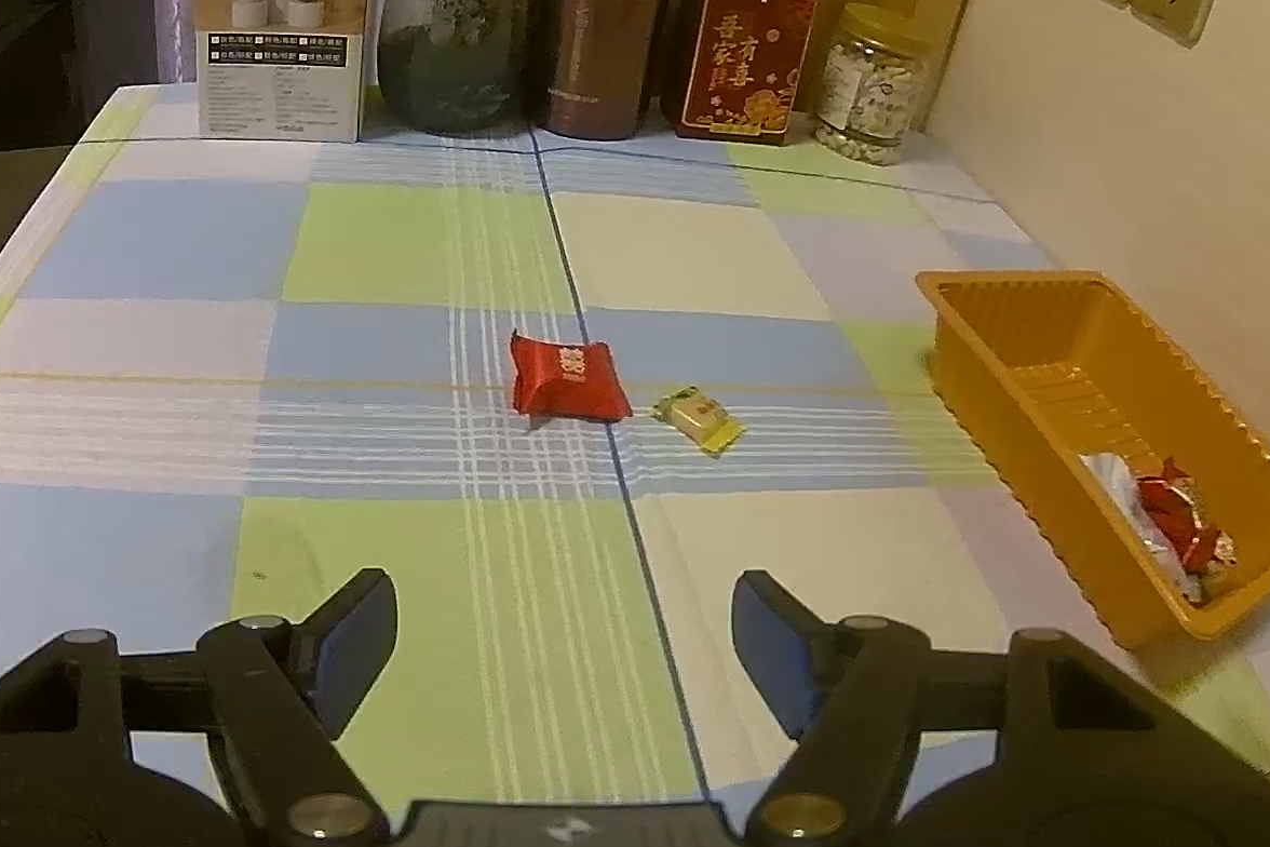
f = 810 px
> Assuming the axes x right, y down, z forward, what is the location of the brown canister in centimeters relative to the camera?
[3.1, -29.8, 60.5]
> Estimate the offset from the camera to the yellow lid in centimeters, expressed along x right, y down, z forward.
[29.3, -33.2, 65.2]
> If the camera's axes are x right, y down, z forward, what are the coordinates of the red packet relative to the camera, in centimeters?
[0.3, -0.7, 40.2]
